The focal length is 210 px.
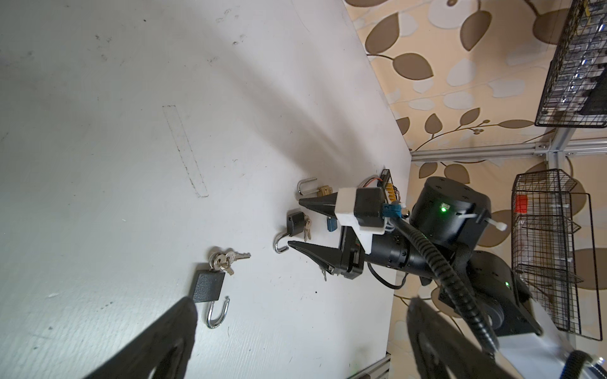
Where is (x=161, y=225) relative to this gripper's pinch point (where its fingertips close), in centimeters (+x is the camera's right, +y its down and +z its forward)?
(-13.3, -1.9, 10.6)

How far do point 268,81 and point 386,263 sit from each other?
28.2 centimetres

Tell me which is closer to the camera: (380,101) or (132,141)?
(132,141)

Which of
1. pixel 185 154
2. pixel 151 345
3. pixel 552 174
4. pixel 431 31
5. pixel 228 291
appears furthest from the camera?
pixel 552 174

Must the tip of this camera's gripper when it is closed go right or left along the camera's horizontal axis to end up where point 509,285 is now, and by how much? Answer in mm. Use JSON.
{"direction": "right", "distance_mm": 241}

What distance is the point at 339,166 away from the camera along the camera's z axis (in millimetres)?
444

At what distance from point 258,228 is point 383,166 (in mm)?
474

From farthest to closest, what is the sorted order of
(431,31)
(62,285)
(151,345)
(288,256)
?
(431,31) → (288,256) → (62,285) → (151,345)

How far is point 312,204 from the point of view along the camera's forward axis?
12.91 inches

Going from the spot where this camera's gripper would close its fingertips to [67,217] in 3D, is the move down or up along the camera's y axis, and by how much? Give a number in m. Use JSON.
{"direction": "up", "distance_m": 0.031}

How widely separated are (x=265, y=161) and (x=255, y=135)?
0.035m

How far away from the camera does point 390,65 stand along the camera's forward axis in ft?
1.901

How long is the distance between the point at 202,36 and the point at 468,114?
768 millimetres

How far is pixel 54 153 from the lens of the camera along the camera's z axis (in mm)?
149

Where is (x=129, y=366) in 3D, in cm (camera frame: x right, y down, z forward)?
(-5.0, 4.7, 6.0)

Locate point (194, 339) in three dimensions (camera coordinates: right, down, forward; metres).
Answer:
(-0.049, 0.063, 0.095)

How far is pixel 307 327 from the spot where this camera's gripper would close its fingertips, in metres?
0.332

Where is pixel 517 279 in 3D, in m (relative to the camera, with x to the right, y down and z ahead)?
(0.269, 0.107, 0.266)

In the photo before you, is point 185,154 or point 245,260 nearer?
point 185,154

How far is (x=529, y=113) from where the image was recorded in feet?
1.970

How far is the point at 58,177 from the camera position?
150mm

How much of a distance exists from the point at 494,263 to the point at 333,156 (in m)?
0.282

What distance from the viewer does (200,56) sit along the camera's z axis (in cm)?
22.2

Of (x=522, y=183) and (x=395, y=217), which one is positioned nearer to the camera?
(x=395, y=217)

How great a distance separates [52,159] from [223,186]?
130 millimetres

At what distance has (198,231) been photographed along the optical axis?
0.742ft

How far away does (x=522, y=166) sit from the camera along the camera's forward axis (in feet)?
2.335
